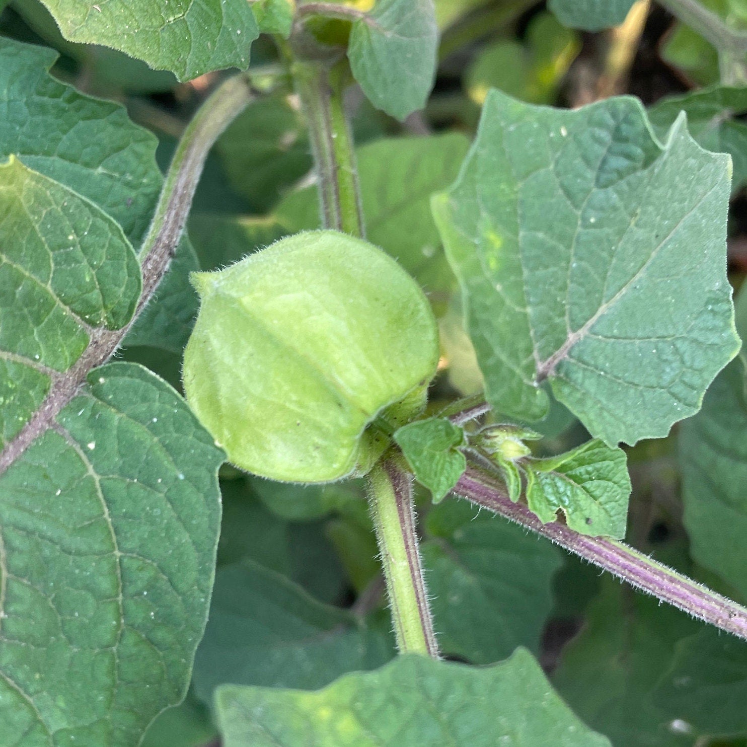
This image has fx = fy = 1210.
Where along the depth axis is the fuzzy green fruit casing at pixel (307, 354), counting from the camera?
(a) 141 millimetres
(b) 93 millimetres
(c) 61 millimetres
a
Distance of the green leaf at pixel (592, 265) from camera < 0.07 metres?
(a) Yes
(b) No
b
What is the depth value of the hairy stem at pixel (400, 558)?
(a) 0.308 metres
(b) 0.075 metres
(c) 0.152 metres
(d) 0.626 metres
c
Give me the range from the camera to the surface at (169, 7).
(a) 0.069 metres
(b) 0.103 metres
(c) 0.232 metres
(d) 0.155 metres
d
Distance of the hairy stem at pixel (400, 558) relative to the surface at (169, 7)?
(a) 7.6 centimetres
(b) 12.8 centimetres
a
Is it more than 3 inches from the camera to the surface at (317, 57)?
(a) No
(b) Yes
b
